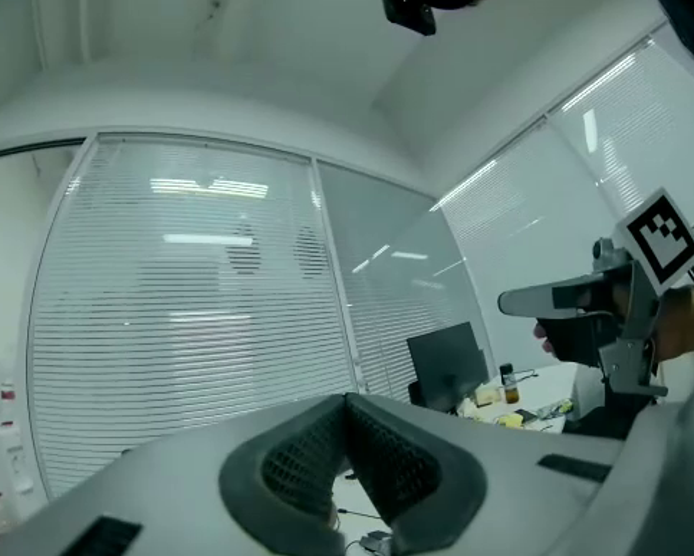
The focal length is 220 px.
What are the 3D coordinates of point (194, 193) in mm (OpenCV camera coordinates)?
(-719, -412, 878)

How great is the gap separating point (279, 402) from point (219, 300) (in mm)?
460

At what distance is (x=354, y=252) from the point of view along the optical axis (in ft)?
4.01

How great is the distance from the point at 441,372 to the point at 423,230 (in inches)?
44.11

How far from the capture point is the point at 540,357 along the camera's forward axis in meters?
1.26

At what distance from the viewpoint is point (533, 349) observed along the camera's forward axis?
1.31m

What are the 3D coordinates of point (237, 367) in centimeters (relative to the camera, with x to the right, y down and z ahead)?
(-40.5, 32.7, 71.4)

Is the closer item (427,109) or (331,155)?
(331,155)

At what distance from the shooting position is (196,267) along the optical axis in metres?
0.77

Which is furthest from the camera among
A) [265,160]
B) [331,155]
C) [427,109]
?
[427,109]

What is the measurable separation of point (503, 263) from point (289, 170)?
1717mm

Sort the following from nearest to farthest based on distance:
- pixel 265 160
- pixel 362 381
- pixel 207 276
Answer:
pixel 207 276, pixel 362 381, pixel 265 160

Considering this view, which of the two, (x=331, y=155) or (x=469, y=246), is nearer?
(x=331, y=155)

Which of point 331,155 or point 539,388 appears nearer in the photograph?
point 539,388

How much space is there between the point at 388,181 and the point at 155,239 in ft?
5.31

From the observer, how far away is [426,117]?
6.692ft

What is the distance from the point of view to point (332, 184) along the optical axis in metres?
1.36

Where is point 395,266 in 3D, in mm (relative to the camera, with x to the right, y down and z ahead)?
(309, -74, 1353)

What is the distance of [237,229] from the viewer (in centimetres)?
92.9

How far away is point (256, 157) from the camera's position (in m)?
1.15

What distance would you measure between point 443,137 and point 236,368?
2.56 meters

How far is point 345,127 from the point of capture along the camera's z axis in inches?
68.58

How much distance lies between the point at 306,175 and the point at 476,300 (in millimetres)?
1681
